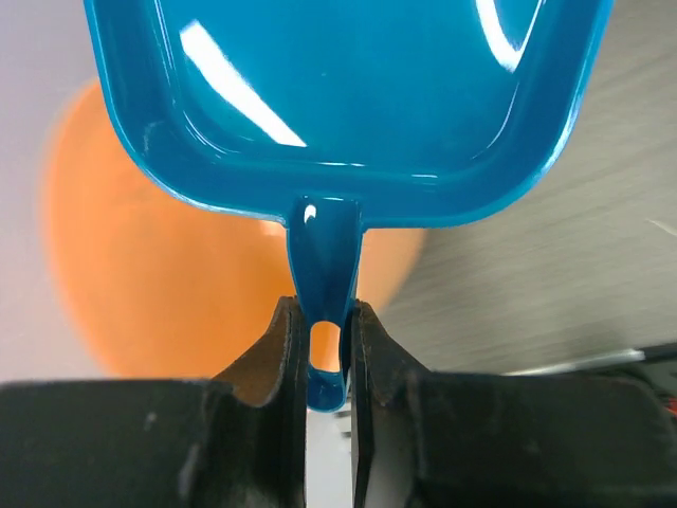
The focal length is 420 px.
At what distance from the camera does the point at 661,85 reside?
319mm

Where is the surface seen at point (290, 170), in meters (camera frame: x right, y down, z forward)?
(-0.014, -0.025, 0.122)

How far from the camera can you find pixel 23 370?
0.280 m

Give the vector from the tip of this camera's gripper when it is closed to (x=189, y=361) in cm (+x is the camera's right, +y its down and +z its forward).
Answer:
(-12.0, 6.8, 19.1)

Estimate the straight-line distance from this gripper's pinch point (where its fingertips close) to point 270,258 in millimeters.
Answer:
310

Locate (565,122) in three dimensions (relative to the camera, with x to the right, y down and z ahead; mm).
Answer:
(51, -30, 92)

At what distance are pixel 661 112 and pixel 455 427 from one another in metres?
0.401

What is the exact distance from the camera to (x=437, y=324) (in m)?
0.450

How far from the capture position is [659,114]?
0.325 m

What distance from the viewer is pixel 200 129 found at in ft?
0.399

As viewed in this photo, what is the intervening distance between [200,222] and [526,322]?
0.338 meters

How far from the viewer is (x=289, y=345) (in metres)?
0.096

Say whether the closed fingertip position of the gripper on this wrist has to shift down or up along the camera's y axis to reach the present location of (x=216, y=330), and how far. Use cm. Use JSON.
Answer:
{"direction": "down", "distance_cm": 4.9}

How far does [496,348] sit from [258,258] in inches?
10.53

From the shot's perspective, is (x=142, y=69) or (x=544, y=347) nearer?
(x=142, y=69)

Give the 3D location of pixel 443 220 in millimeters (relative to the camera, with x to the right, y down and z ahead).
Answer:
(26, -9, 104)

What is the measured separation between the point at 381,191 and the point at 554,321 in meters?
0.353

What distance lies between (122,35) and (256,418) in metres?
0.103

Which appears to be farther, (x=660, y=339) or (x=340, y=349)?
(x=660, y=339)

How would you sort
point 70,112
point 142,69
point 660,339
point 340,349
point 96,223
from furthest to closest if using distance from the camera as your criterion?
point 660,339 > point 96,223 > point 70,112 > point 340,349 > point 142,69

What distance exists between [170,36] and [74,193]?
0.246 metres

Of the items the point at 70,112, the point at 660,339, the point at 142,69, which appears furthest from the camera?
the point at 660,339

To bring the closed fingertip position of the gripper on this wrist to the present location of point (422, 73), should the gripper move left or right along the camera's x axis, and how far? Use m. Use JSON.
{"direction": "right", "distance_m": 0.025}

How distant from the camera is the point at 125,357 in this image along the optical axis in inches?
12.17

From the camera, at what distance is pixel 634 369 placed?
1.229 feet

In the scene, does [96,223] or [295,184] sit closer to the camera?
[295,184]

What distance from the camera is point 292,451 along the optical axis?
0.068 meters
